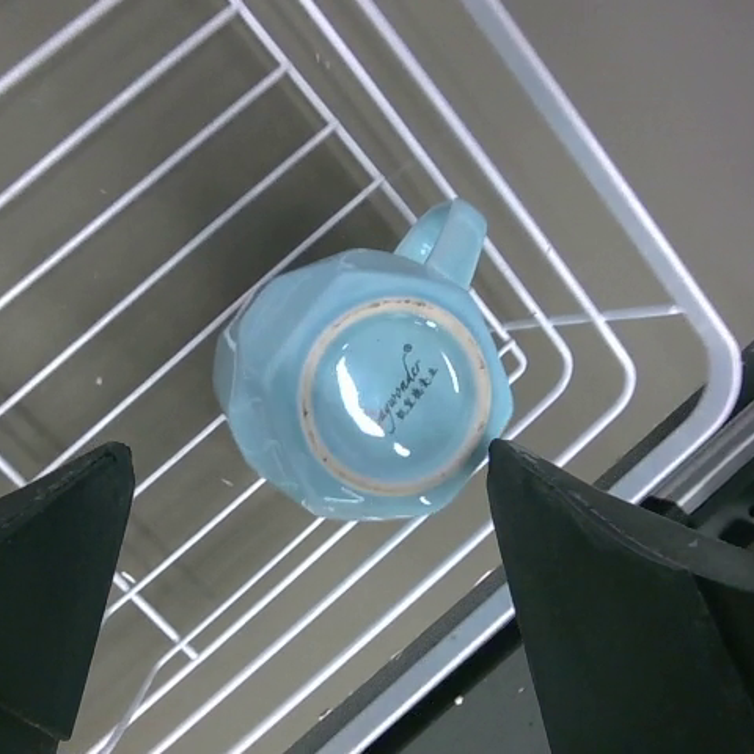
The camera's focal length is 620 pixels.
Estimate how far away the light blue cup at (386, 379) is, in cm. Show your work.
Real size ≈ 6.8 cm
Endpoints: (239, 446), (489, 334)
Size in the image = √((489 - 239)² + (446 - 334)²) = 274 px
Depth = focal length · real size / size in the image = 620 · 6.8 / 274 = 15.4 cm
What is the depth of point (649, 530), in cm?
9.0
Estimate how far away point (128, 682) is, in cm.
27.9
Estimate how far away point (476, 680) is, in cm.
31.0
